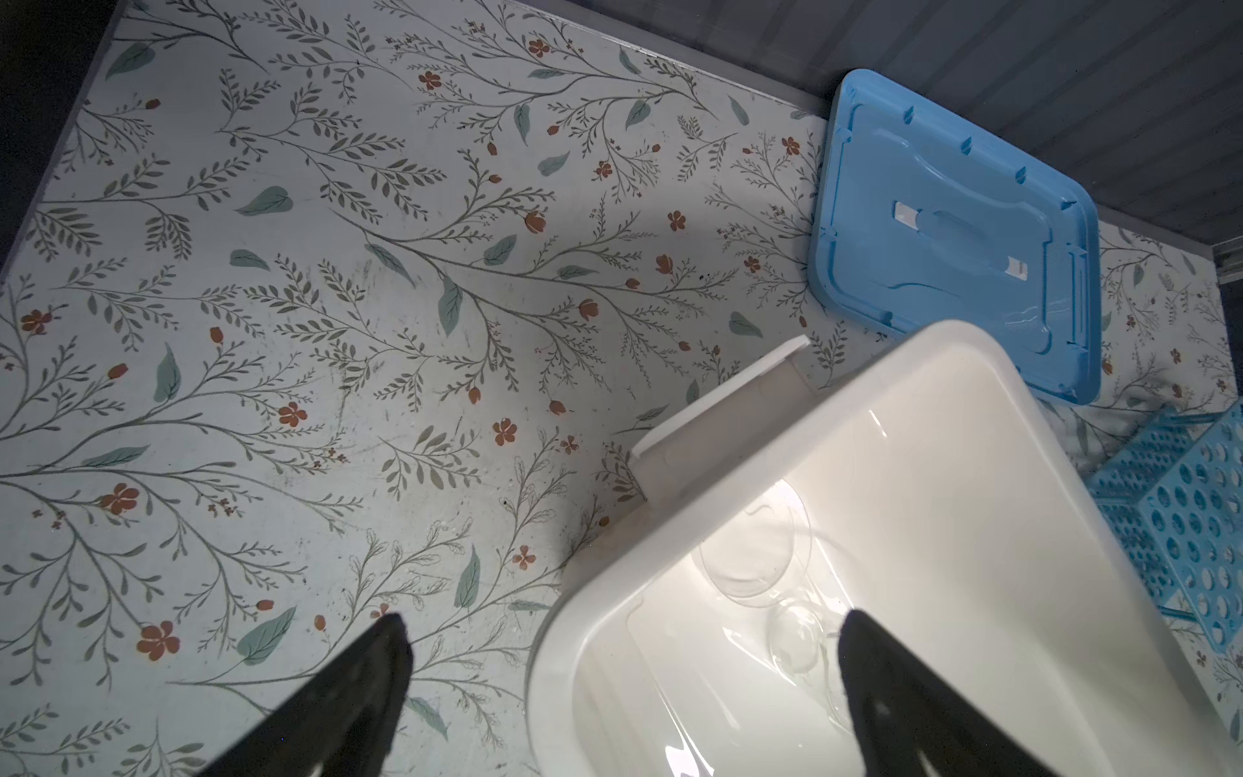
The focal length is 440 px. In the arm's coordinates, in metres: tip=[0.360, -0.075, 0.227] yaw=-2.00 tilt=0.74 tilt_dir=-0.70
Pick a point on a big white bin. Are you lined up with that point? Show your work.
Big white bin: at (955, 535)
Where the gripper would land if lowered straight down: (585, 601)
Error right in the picture ≈ 0.209 m
Error up in the picture ≈ 0.010 m
Picture right, in the arm's axes = (cos(yaw), sin(yaw)) = (cos(-2.00), sin(-2.00)) = (-0.416, -0.909)
Picture up, in the arm's axes = (-sin(yaw), cos(yaw)) = (0.909, -0.416)
Move = error right · picture right + error up · picture up = 0.209 · (-0.416, -0.909) + 0.010 · (0.909, -0.416) = (-0.078, -0.194) m
Target = tip + move = (0.360, -0.075) + (-0.078, -0.194) = (0.282, -0.269) m
Length of the move = √((-0.078)² + (-0.194)²) = 0.209 m
Lined up (within 0.02 m)? 0.209 ≥ 0.02, so no
